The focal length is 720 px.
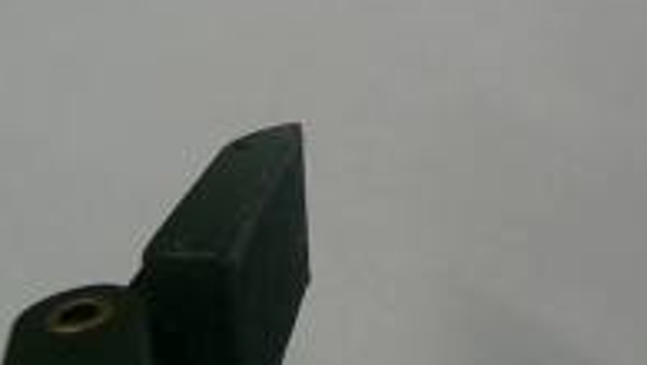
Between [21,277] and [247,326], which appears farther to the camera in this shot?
[21,277]

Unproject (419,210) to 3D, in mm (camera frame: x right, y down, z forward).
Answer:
(27, 8, 201)

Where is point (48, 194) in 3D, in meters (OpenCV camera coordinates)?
(-0.089, 0.003, 0.254)

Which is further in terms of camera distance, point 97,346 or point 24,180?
point 24,180

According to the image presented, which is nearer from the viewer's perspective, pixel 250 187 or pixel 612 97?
pixel 250 187

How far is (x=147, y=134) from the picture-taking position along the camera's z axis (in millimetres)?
250

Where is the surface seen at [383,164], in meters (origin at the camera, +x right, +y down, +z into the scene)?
(0.018, -0.005, 0.211)

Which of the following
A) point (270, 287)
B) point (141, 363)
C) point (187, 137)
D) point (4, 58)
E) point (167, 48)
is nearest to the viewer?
point (141, 363)

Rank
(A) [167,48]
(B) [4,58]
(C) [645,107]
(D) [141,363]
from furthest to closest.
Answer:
1. (B) [4,58]
2. (A) [167,48]
3. (C) [645,107]
4. (D) [141,363]

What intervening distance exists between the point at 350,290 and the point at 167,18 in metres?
0.130

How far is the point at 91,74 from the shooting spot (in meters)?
0.271

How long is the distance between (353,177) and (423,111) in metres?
0.029

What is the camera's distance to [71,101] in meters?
0.269

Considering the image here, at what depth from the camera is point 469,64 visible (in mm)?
214

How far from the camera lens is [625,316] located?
16.8cm

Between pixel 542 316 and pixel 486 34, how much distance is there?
0.089 meters

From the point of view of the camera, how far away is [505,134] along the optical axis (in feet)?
0.658

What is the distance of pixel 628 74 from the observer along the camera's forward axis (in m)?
0.193

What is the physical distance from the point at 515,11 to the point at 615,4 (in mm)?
30

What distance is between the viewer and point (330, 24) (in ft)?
0.791

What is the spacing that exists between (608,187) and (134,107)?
159 millimetres

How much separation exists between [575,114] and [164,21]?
0.153 m

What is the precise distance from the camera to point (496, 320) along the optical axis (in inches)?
7.10
